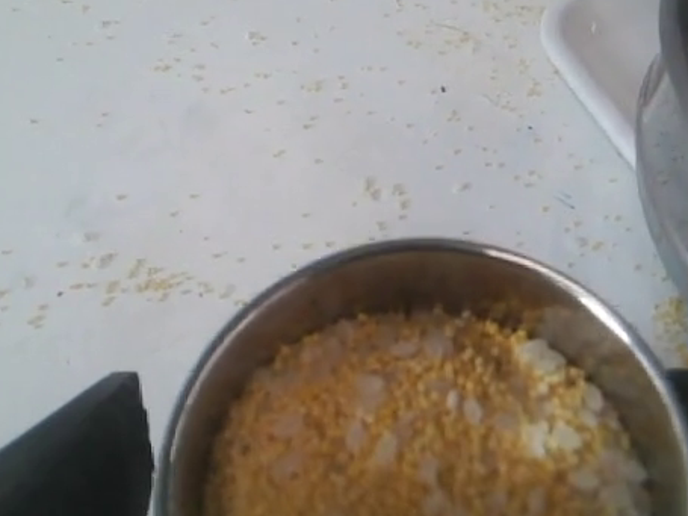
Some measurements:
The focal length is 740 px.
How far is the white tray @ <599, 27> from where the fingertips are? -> 19.9 centimeters.
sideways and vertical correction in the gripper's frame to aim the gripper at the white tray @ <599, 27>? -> Right 7.4 centimeters, then up 4.4 centimeters.
